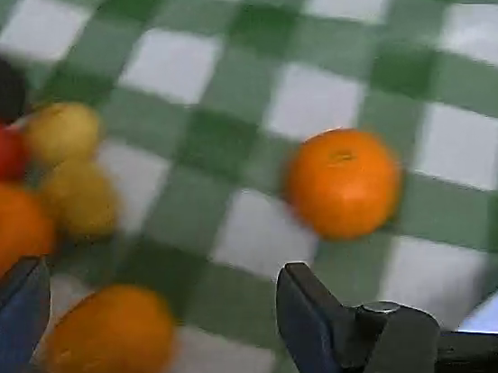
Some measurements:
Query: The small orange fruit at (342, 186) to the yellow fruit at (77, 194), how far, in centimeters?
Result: 9.1cm
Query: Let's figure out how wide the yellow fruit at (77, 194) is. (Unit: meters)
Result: 0.024m
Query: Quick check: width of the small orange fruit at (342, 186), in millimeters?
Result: 41mm
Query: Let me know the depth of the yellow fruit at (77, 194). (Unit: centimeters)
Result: 23.2cm
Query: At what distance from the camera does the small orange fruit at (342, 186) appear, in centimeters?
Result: 22.2cm
